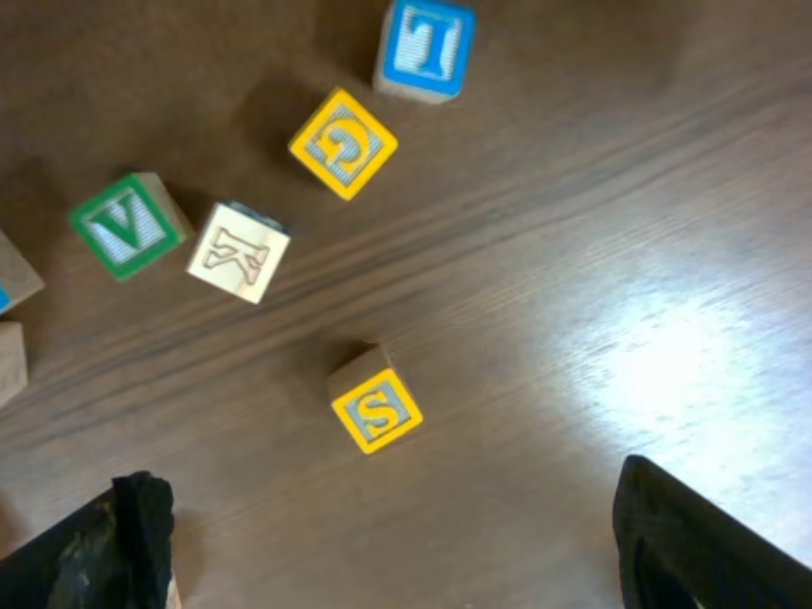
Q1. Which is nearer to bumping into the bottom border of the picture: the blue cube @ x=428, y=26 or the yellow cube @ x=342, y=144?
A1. the yellow cube

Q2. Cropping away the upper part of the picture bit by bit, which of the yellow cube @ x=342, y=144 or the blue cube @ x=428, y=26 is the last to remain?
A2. the yellow cube

